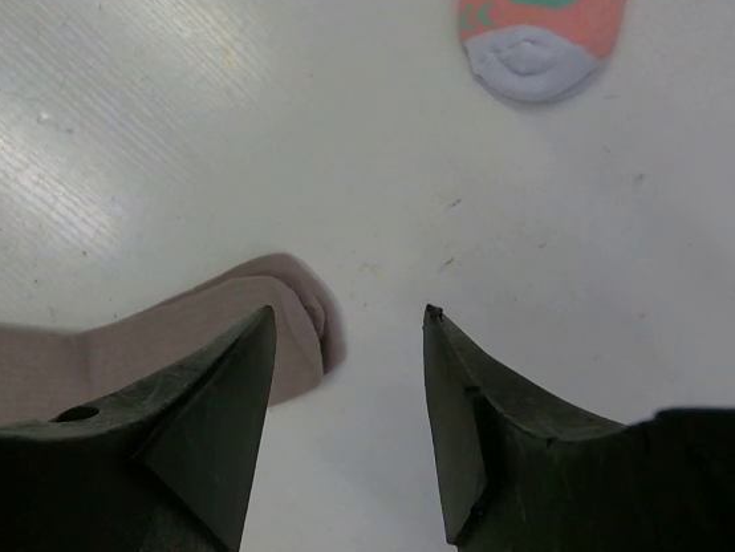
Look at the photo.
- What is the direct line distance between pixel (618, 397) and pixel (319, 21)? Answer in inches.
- Somewhere around 12.0 in.
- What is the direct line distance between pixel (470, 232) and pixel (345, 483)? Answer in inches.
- Somewhere around 7.0 in.
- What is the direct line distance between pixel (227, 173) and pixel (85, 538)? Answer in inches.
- Somewhere around 10.1 in.
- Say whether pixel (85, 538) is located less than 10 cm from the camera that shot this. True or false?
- true
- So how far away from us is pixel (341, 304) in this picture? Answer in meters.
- I'd say 0.316 m.
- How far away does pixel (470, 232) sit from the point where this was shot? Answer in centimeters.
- 31.8 cm from the camera.
